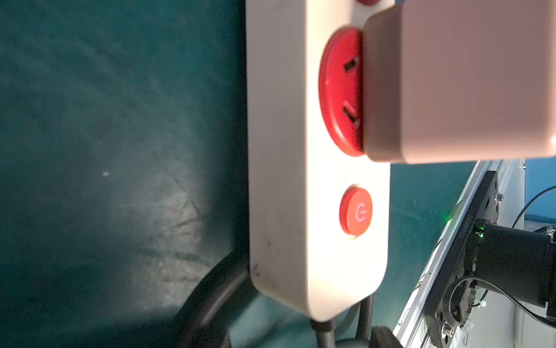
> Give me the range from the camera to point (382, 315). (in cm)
18.1 centimeters from the camera.
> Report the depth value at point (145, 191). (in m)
Roughly 0.082 meters.
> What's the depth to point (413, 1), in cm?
Estimated at 6.4 centimeters.
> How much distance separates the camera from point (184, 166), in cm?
Somewhere near 8.8 centimeters.
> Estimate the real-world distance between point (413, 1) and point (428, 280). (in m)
It comes to 0.224 meters.
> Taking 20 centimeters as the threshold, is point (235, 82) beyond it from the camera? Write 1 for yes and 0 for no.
0
